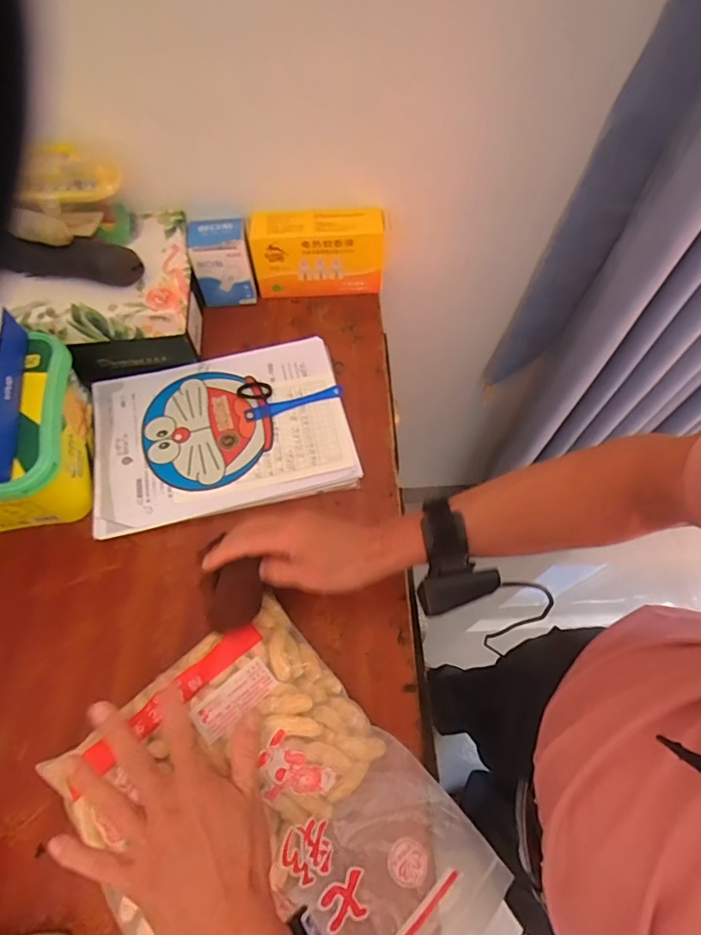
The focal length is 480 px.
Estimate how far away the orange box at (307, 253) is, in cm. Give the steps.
Edge pixels: (250, 254), (384, 249)
Real size ≈ 18.7 cm
Size in the image = √((384 − 250)² + (254 − 249)²) = 134 px
Depth = focal length × real size ÷ size in the image = 480 × 18.7 ÷ 134 = 67.0 cm
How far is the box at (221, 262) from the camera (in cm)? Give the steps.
Edge pixels: (212, 219), (229, 306)
Real size ≈ 12.3 cm
Size in the image = √((229 − 212)² + (306 − 219)²) = 89 px
Depth = focal length × real size ÷ size in the image = 480 × 12.3 ÷ 89 = 66.3 cm
